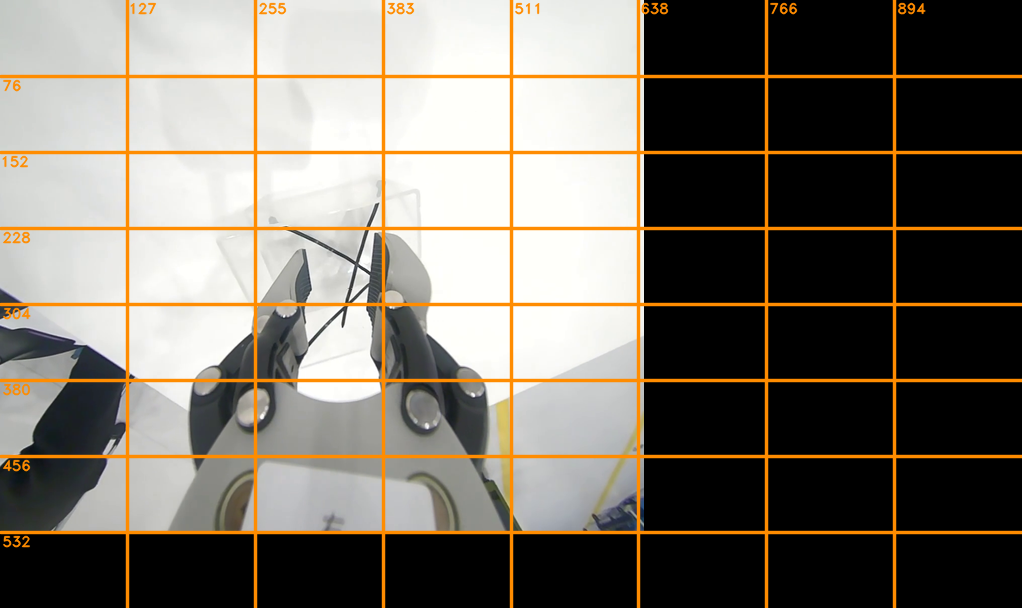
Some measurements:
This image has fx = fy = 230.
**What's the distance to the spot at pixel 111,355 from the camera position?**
The spot at pixel 111,355 has a depth from the camera of 16.3 centimeters.

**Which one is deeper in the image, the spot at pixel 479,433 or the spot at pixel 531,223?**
In terms of distance to the camera, between the spot at pixel 531,223 and the spot at pixel 479,433 the larger belongs to the spot at pixel 531,223.

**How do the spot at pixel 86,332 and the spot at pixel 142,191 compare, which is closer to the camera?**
Comparing the spot at pixel 86,332 with the spot at pixel 142,191, the nearer to the camera is the spot at pixel 142,191.

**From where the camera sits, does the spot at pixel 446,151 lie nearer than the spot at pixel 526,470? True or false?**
true

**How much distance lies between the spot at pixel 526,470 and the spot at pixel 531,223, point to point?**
The spot at pixel 526,470 and the spot at pixel 531,223 are 317.8 centimeters apart.

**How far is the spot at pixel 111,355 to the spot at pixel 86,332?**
The estimated distance from the spot at pixel 86,332 to the spot at pixel 111,355 is 2.5 centimeters.

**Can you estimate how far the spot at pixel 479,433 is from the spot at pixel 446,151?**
distance from the spot at pixel 446,151 to the spot at pixel 479,433 is roughly 13.5 centimeters

